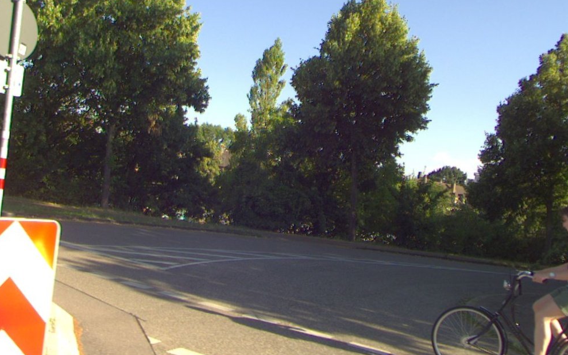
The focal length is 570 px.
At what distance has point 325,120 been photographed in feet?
86.2

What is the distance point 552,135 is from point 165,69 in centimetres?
2073

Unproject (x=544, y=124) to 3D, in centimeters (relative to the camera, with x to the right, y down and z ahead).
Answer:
(1335, -260, 3116)

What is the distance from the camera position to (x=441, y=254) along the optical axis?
28679mm

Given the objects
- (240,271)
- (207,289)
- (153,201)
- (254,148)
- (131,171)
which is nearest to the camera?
(207,289)

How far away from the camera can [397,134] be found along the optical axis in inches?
1211

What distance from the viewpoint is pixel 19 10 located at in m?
5.33

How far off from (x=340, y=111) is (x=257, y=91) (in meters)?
14.4

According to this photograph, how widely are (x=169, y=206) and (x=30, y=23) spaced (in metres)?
27.6

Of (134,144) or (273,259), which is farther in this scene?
(134,144)

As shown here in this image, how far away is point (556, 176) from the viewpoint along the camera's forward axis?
32264 millimetres

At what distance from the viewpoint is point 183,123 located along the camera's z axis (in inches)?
1173

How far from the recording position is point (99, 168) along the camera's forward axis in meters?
27.5

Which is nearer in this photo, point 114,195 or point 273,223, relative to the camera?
point 273,223

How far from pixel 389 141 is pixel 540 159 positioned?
7.83m

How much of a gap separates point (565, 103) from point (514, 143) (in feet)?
13.5

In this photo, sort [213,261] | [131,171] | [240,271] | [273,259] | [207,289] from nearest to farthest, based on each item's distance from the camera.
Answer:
[207,289] < [240,271] < [213,261] < [273,259] < [131,171]

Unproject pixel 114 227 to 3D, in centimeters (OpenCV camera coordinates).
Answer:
(-543, 155, 1759)

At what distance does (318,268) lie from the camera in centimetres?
1506

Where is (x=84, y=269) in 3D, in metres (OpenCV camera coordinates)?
(-3.30, 1.46, 9.07)

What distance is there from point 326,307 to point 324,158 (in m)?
19.1

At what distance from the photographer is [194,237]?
60.3 ft

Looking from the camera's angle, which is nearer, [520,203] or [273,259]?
[273,259]
